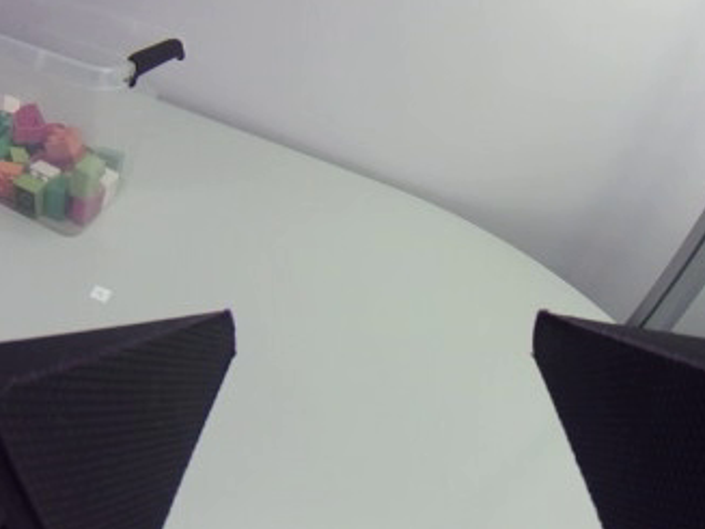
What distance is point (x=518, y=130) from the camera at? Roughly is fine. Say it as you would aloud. Seven hundred fifty-five millimetres.
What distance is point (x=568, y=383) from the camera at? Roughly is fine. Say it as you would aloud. Ninety-seven millimetres.
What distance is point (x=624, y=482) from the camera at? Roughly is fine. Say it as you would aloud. Seventy-three millimetres.
